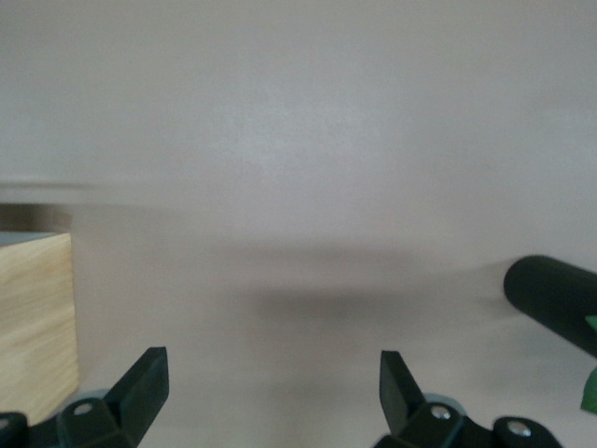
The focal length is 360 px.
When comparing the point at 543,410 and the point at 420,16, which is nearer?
the point at 420,16

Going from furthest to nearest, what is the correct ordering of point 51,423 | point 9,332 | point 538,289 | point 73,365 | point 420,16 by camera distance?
point 73,365, point 420,16, point 538,289, point 9,332, point 51,423

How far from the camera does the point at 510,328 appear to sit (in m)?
0.564

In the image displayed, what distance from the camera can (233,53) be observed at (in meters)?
0.518

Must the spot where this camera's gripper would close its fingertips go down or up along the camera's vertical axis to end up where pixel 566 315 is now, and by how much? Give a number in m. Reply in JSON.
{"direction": "down", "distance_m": 0.043}

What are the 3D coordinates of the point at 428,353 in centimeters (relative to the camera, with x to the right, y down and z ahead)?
(20.3, 20.3, 57.0)

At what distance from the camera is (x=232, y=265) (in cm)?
55.6

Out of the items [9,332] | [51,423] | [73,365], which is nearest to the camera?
[51,423]

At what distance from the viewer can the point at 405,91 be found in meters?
0.521

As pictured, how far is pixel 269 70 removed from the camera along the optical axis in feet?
1.707

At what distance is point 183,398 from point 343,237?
14.55 inches

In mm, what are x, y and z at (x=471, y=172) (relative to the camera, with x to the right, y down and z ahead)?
(254, -79, 534)

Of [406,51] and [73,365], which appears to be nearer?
[406,51]

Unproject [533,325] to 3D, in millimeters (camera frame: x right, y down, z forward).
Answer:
(365, 157, 562)

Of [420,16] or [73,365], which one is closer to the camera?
[420,16]

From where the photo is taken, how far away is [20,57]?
523 mm

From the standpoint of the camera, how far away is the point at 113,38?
518 mm

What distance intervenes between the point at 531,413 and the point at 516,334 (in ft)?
0.460

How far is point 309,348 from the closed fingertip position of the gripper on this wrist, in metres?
0.430

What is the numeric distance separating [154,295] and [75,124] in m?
0.283

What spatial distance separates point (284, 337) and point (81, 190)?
15.16 inches

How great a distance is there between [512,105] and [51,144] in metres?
0.685

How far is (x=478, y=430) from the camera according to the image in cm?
10.4

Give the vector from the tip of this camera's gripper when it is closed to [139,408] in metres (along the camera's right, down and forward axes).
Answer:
(-0.045, 0.004, -0.040)

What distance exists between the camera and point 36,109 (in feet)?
1.743

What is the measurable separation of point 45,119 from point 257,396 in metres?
0.538

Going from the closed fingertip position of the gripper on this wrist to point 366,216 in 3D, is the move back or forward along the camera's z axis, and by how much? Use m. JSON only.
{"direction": "forward", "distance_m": 0.380}
